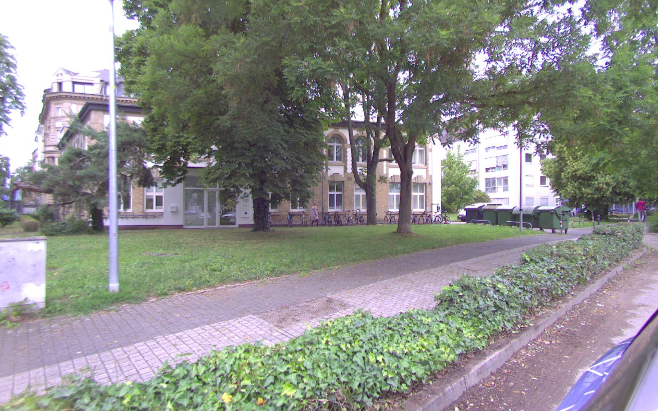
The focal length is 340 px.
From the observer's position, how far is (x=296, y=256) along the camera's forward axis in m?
8.29

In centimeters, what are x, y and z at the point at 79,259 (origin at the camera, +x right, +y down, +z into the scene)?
(-618, 140, 858)

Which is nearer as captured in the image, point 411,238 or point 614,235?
point 614,235

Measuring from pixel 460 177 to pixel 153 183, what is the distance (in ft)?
116

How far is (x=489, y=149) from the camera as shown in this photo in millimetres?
52782

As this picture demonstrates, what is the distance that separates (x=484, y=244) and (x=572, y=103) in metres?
6.03

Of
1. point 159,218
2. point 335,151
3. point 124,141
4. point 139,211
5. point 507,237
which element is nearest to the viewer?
point 507,237

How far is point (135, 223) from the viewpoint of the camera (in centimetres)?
2069

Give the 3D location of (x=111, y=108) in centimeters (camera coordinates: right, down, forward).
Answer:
(-320, -135, 511)

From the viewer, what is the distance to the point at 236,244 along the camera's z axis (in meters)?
11.7

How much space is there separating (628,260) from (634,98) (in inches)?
148

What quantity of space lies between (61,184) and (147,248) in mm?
7665

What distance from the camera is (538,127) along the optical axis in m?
10.5

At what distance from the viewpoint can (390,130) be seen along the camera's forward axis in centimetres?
1077

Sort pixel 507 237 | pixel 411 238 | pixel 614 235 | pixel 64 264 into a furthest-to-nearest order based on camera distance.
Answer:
pixel 507 237, pixel 411 238, pixel 614 235, pixel 64 264

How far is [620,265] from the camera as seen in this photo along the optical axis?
7548 mm

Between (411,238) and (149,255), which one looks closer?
(149,255)

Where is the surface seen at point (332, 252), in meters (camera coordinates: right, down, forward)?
(0.21, 1.26, 8.66)

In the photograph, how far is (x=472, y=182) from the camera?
41.8 m

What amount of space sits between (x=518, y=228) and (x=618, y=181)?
21.5 meters

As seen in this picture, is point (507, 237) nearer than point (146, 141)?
Yes

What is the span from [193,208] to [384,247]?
1703 centimetres

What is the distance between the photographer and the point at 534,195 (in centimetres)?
4829
